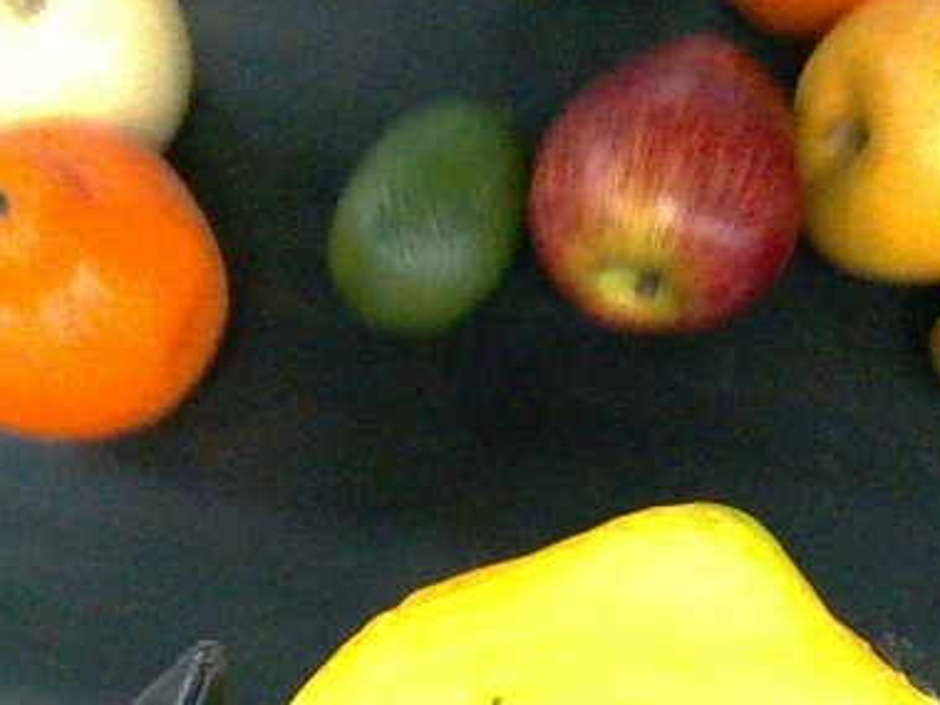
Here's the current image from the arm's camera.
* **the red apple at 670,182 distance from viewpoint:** 28.1 cm
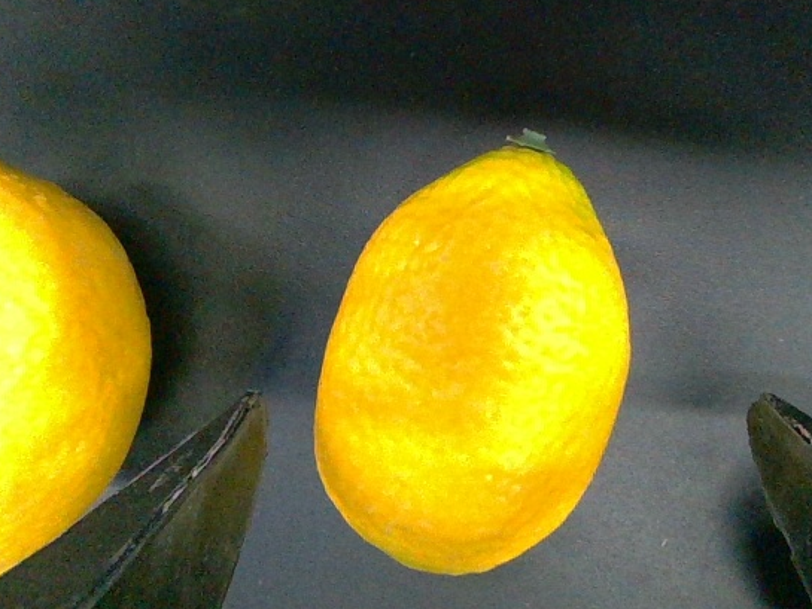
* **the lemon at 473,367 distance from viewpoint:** 9.3 cm
